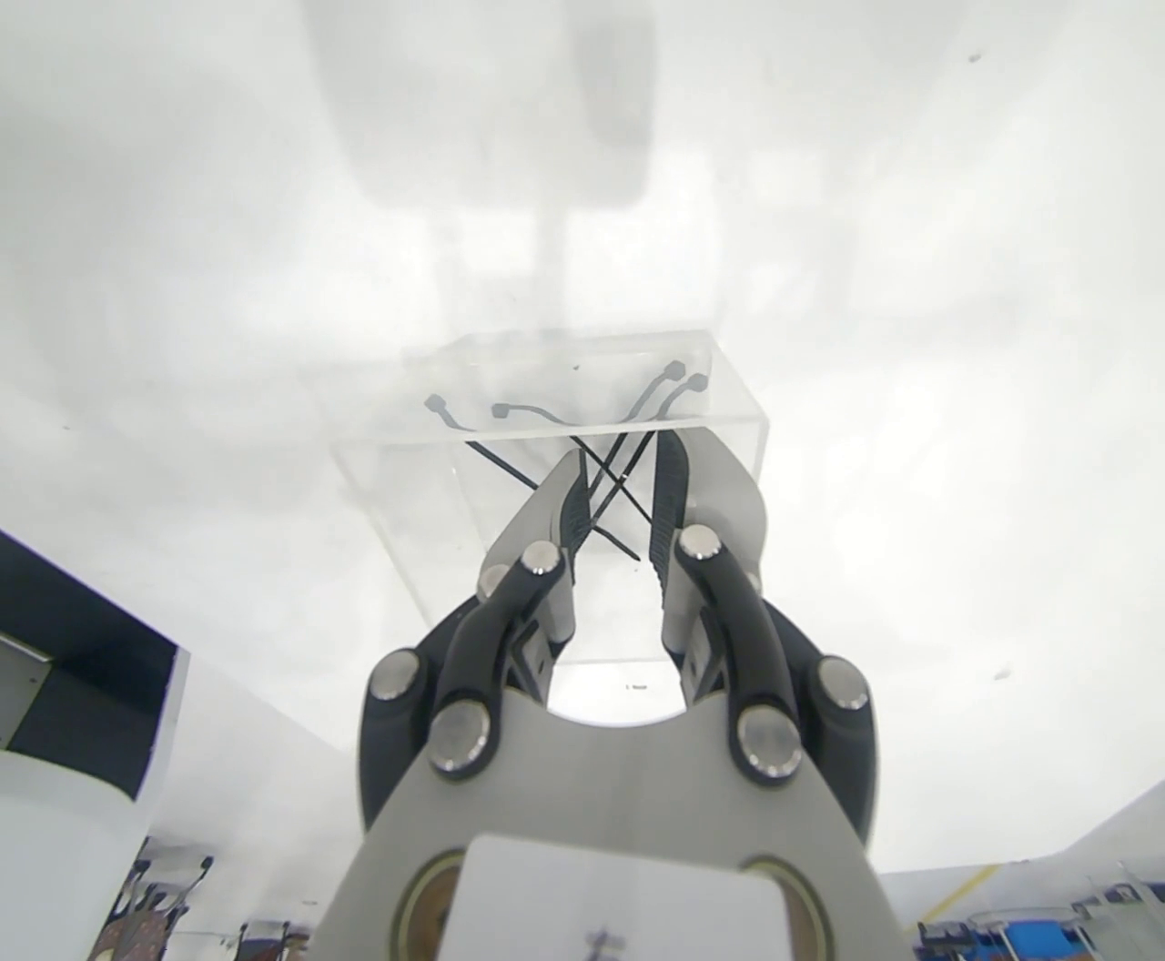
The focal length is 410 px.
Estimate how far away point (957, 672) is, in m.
0.230
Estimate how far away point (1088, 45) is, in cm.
8.5
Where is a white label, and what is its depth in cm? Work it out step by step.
Location: (528, 899)
Edge pixels: (454, 897), (783, 897)
Apparent span = 783 - 454 = 329 px
Real span: about 3.5 cm
Distance from the camera = focal length * real span / apparent span = 410 * 3.5 / 329 = 4.4 cm
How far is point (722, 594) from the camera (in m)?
0.077
